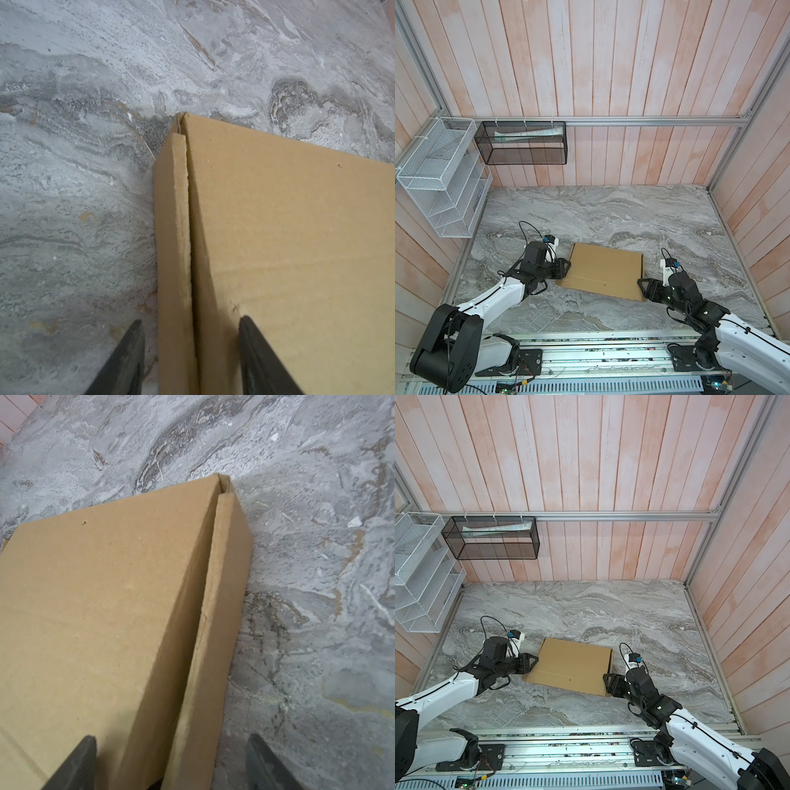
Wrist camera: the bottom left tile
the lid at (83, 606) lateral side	Left.
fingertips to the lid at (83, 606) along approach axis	7.2 cm.
